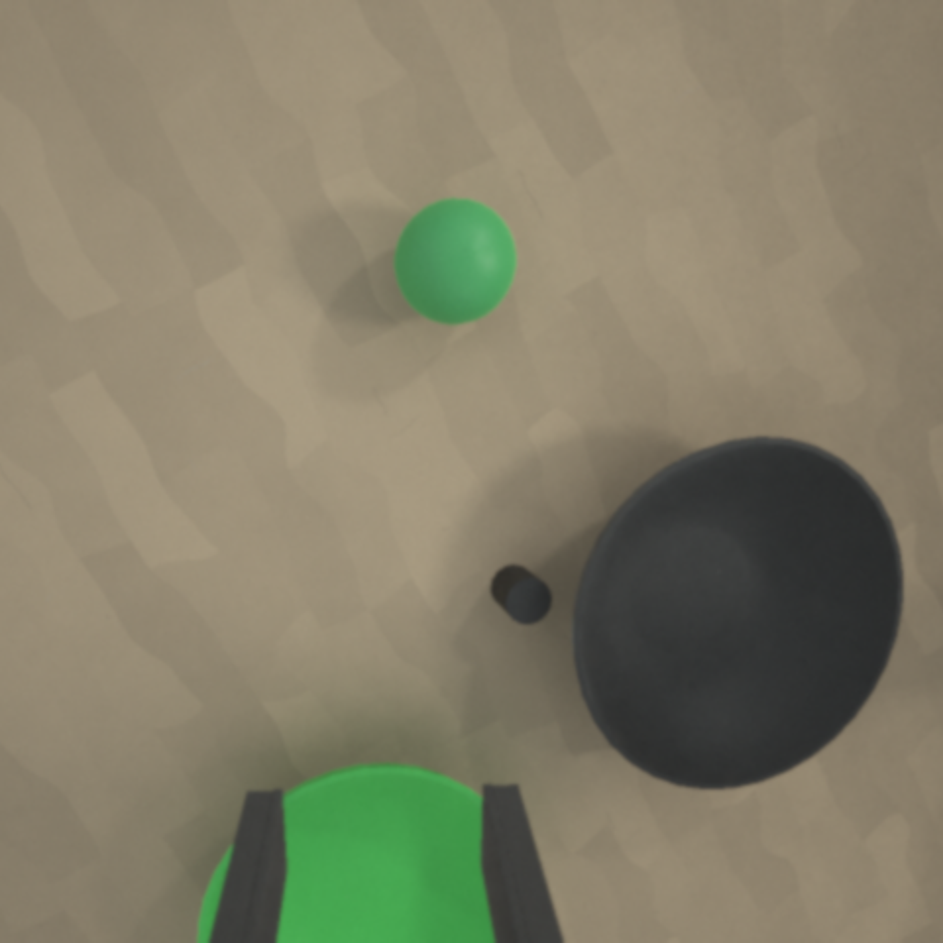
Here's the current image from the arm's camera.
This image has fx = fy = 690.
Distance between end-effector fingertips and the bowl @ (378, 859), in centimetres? Approx. 28.1cm
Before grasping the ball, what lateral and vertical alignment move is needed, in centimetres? 2.9cm right; 8.7cm up
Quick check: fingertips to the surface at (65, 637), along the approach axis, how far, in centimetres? Approx. 19.3cm
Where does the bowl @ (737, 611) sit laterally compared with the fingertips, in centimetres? 18.8cm right
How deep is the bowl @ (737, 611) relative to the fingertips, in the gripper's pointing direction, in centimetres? Approx. 24.1cm
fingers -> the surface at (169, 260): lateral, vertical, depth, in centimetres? 8.6cm left; 8.8cm up; 21.7cm forward
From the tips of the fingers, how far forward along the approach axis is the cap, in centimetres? Approx. 20.5cm
